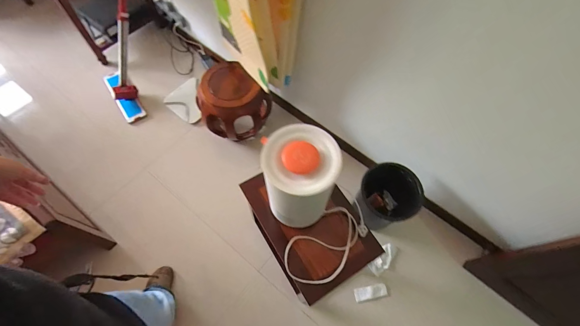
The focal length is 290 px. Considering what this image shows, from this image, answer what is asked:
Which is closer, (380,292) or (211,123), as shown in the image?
(380,292)

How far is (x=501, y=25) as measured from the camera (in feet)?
3.70

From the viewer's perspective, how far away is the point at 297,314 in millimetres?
1237

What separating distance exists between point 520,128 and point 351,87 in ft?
2.41

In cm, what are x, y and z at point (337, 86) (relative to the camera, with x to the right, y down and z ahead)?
(23.4, -37.7, 144.3)

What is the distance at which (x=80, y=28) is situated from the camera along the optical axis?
1595 millimetres

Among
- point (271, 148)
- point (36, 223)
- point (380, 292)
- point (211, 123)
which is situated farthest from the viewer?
point (211, 123)

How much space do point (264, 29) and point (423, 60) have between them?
720 millimetres

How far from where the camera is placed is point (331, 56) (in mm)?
1323

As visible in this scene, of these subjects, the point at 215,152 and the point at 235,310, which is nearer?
the point at 235,310

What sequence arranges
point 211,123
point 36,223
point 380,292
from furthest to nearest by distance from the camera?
point 211,123
point 380,292
point 36,223

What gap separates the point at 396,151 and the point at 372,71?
43.0 cm

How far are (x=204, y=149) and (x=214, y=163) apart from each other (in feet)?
0.29

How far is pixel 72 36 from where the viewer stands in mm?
1635

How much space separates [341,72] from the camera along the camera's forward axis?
1.39 meters

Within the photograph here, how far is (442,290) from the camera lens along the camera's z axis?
1193mm

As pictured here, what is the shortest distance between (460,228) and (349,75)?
0.90 metres

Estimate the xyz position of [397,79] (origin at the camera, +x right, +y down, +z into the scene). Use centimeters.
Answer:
(50.2, -39.3, 136.6)

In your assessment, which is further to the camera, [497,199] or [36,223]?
[497,199]

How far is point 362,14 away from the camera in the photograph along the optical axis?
3.789ft

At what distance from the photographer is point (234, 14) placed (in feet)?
3.65

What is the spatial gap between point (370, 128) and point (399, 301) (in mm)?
796

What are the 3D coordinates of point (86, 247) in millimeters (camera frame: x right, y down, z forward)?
(-885, 368, 1267)
